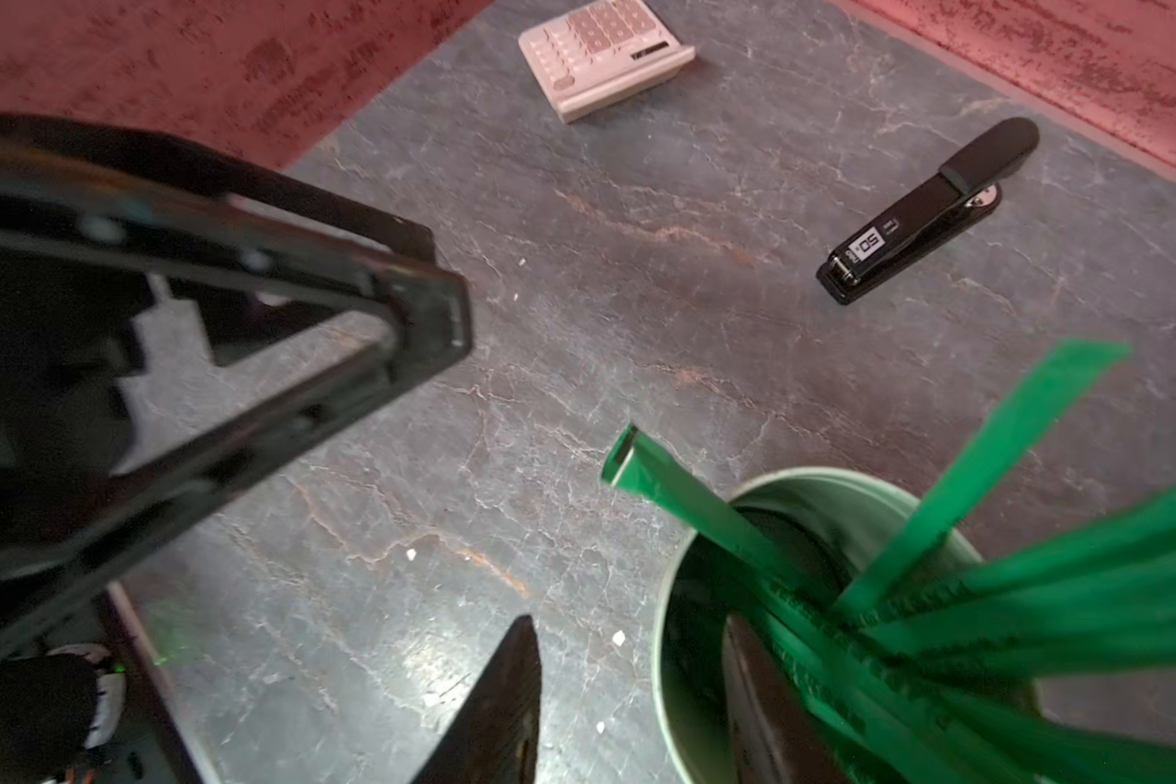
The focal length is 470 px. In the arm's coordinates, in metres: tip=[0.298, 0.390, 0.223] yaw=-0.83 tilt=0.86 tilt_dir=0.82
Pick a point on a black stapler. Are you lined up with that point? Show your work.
Black stapler: at (956, 198)
Spot straight below the gripper: (668, 610)
Offset right in the image ≈ 0.193 m
Offset up in the image ≈ 0.230 m
Image right, in the arm's axes = (cos(yaw), sin(yaw)) = (cos(-0.83), sin(-0.83)) = (0.675, -0.738)
Image up, in the arm's axes = (-sin(yaw), cos(yaw)) = (0.738, 0.675)
Move = offset right * image right + offset up * image up = 0.193 * (0.675, -0.738) + 0.230 * (0.738, 0.675) = (0.300, 0.013) m
New position = tip + move = (0.298, 0.390) + (0.300, 0.013) = (0.598, 0.403) m
Distance to move = sqrt(0.300^2 + 0.013^2) = 0.300 m
Lined up (within 0.02 m)? 0.300 >= 0.02, so no
